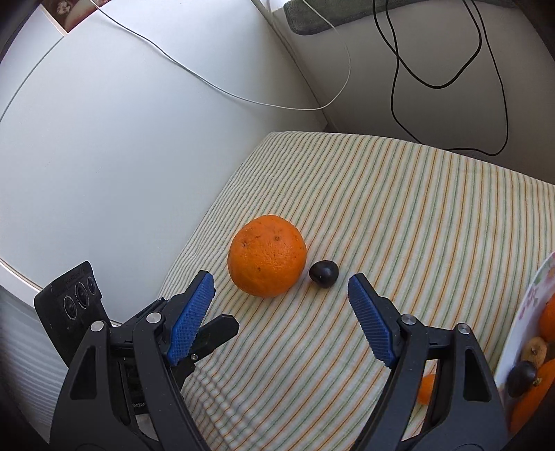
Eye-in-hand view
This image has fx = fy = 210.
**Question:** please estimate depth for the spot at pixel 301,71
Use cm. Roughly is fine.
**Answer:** 38

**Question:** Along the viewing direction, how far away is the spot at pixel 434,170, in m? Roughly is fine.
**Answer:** 0.17

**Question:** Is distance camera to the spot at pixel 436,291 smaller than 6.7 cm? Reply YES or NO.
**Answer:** NO

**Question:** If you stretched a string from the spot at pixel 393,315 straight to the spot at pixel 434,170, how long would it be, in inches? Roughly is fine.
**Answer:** 7

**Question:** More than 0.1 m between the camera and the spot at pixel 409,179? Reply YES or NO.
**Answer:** YES

